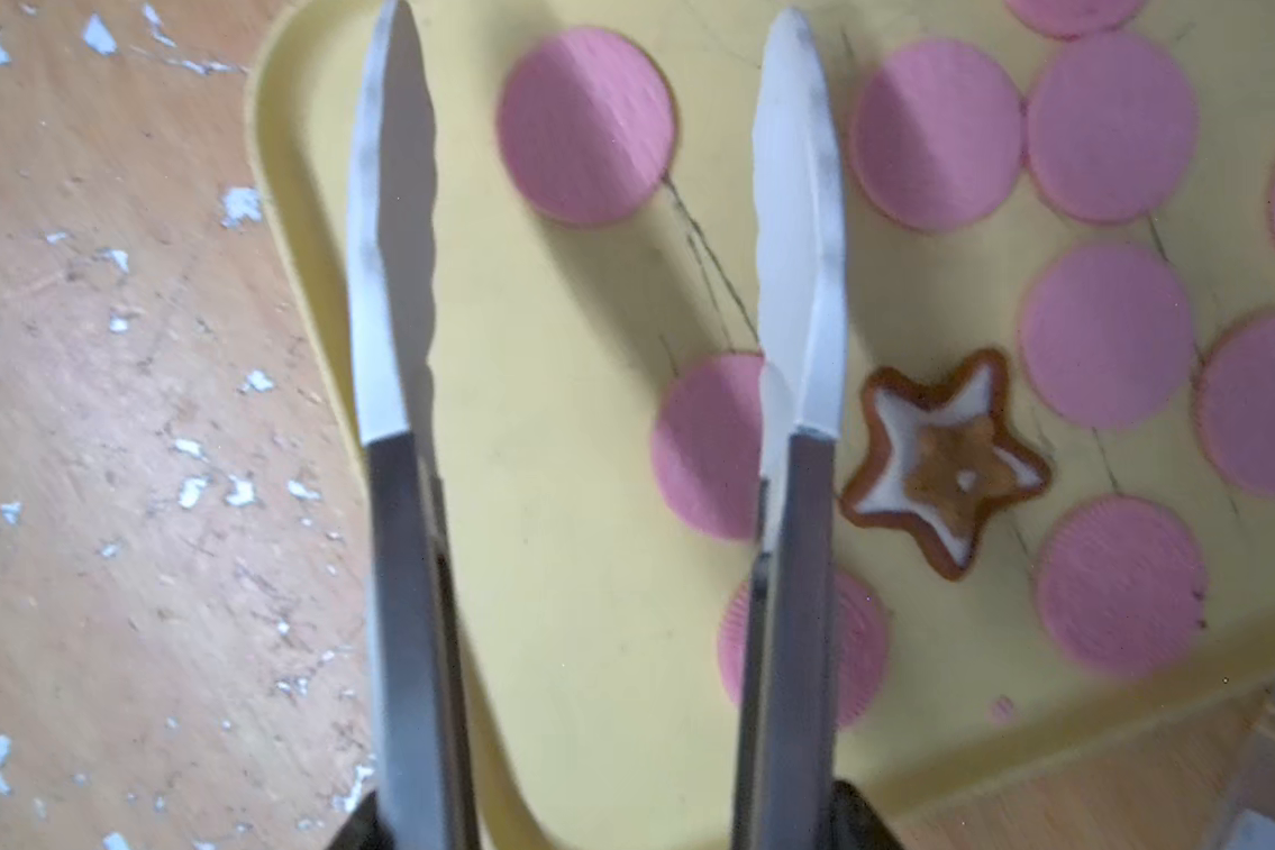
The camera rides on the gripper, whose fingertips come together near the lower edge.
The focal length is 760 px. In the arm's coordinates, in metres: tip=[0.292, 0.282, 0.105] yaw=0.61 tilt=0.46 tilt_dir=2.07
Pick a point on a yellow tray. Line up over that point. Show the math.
Yellow tray: at (551, 638)
Where the gripper would land: (573, 608)
Gap right in the picture ~ -0.005 m
Gap up in the picture ~ -0.007 m
Picture right, in the arm's axes = (cos(yaw), sin(yaw)) = (cos(0.61), sin(0.61)) = (0.820, 0.573)
Picture up, in the arm's axes = (-sin(yaw), cos(yaw)) = (-0.573, 0.820)
Move = gap right * picture right + gap up * picture up = -0.005 * (0.820, 0.573) + (-0.007) * (-0.573, 0.820) = (0.000, -0.009) m
Goal = tip + move = (0.292, 0.282) + (0.000, -0.009) = (0.292, 0.273) m
Distance to move = sqrt(0.000**2 + (-0.009)**2) = 0.009 m
Already lined up (within 0.02 m)? 0.009 < 0.02, so yes
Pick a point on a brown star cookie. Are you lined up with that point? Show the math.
Brown star cookie: at (948, 459)
Where the gripper would land: (573, 608)
Gap right in the picture ~ 0.085 m
Gap up in the picture ~ 0.037 m
Picture right, in the arm's axes = (cos(yaw), sin(yaw)) = (cos(0.61), sin(0.61)) = (0.820, 0.573)
Picture up, in the arm's axes = (-sin(yaw), cos(yaw)) = (-0.573, 0.820)
Move = gap right * picture right + gap up * picture up = 0.085 * (0.820, 0.573) + 0.037 * (-0.573, 0.820) = (0.048, 0.079) m
Goal = tip + move = (0.292, 0.282) + (0.048, 0.079) = (0.340, 0.361) m
Distance to move = sqrt(0.048**2 + 0.079**2) = 0.092 m
Lined up (within 0.02 m)? 0.092 >= 0.02, so no
